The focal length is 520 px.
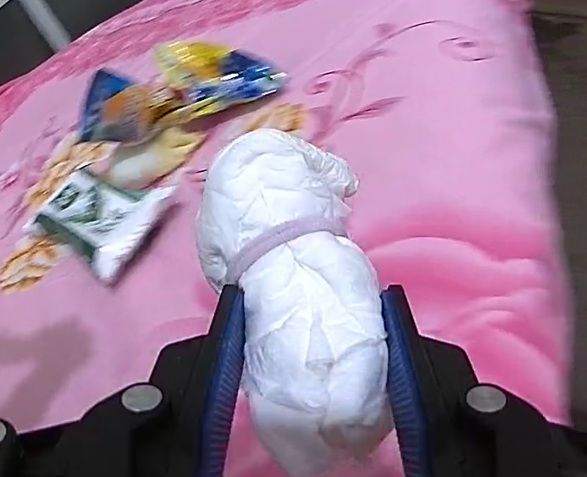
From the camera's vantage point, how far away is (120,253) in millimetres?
337

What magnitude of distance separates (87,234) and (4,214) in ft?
0.793

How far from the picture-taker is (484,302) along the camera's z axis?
9.19 inches

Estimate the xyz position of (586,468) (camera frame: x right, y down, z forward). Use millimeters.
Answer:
(45, 38, 67)

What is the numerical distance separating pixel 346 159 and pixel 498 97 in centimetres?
12.2

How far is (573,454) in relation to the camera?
69 millimetres

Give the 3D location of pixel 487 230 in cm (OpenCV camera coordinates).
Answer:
(10.2, -0.3, 26.2)

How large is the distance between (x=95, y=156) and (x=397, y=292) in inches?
18.38

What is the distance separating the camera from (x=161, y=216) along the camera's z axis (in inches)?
15.16

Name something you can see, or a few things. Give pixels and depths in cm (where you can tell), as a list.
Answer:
- green-white packet [96,217]
- pink floral table [397,57]: 38.9 cm

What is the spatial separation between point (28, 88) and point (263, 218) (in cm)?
84.0

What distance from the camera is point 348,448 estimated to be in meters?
0.112

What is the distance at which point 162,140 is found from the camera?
0.417 meters

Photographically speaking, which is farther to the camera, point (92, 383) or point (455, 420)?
point (92, 383)

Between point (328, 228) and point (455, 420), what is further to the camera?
point (328, 228)

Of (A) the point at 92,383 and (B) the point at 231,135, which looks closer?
(A) the point at 92,383

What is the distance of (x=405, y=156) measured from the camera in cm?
31.6

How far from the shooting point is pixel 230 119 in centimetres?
43.5
